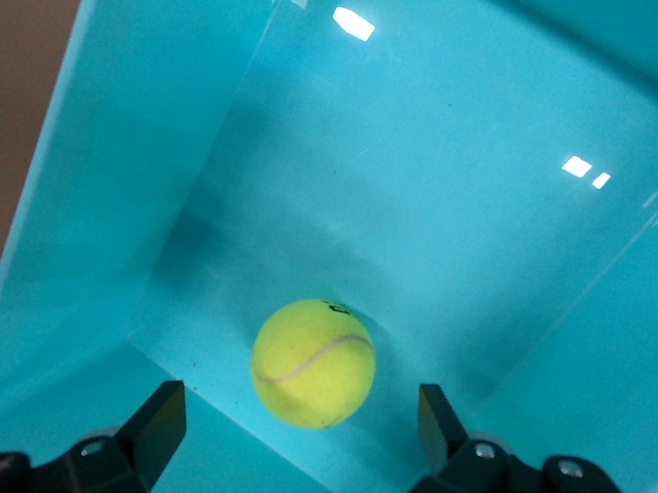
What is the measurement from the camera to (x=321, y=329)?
0.618ft

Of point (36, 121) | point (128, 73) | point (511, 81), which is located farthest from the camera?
point (36, 121)

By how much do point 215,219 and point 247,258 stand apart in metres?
0.030

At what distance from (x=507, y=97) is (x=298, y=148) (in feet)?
0.349

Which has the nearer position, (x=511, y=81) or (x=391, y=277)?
(x=511, y=81)

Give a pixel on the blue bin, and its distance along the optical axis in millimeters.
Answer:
(124,155), 178 millimeters

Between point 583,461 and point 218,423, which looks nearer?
point 583,461

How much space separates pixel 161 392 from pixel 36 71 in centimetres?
22.3

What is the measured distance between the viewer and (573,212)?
19.1cm

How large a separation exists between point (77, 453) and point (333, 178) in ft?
0.524

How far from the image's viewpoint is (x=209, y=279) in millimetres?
248

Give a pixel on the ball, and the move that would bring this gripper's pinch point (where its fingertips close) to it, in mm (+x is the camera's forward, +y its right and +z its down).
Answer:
(313,362), offset (18, 2, -8)

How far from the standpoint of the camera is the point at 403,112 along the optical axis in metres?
0.199

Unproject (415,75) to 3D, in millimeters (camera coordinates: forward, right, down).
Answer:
(194, 41, -85)

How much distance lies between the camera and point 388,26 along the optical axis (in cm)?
19.2

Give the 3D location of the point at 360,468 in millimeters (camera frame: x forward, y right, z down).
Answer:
(254, 19, 142)

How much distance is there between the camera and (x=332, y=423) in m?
0.191

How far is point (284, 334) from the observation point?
0.622 ft

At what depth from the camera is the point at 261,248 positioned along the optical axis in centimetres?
23.4
